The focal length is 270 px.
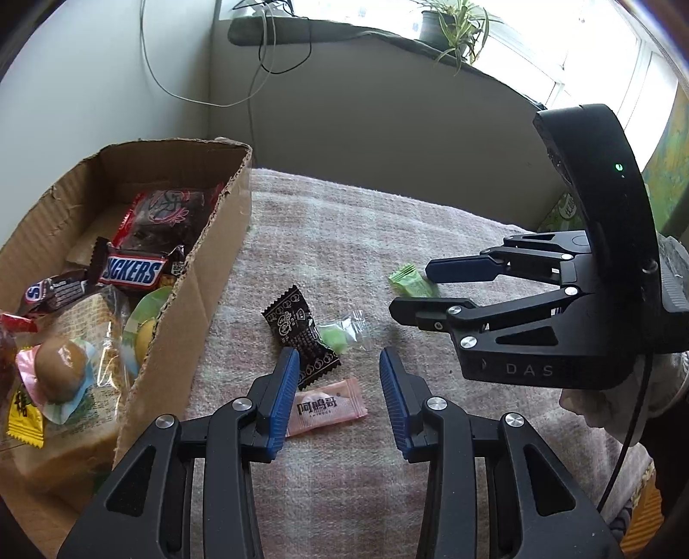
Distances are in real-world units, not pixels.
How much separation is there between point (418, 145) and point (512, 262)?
21.78 inches

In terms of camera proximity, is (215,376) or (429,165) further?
(429,165)

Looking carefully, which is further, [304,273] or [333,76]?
[333,76]

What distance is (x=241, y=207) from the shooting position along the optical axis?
151mm

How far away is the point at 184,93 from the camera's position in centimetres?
34.6

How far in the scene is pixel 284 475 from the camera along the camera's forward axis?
10.0cm

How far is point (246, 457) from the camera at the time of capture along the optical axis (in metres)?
0.061

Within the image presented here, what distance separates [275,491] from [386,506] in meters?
0.056

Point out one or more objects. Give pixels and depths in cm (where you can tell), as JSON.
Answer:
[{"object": "black packet", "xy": [299, 336], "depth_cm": 13.3}, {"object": "clear-wrapped green candy", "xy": [339, 336]}, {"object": "potted plant", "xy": [452, 26]}, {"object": "cardboard box", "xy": [224, 240], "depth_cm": 13.0}, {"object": "green packet", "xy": [409, 282], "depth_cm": 18.5}, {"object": "pink packet", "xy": [327, 406], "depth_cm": 12.4}]

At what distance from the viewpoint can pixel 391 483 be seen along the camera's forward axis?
105mm

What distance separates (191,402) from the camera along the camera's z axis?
0.366 feet

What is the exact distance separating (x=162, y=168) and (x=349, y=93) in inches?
19.20

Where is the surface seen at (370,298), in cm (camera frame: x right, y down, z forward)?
(2.1, 0.9, 17.6)

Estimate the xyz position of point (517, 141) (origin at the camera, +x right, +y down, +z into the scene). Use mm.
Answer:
(502, -404, 537)

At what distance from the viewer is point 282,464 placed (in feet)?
0.339

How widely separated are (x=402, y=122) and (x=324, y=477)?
66.2 centimetres

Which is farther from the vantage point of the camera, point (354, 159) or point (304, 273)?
point (354, 159)

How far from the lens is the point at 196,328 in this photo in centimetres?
11.0
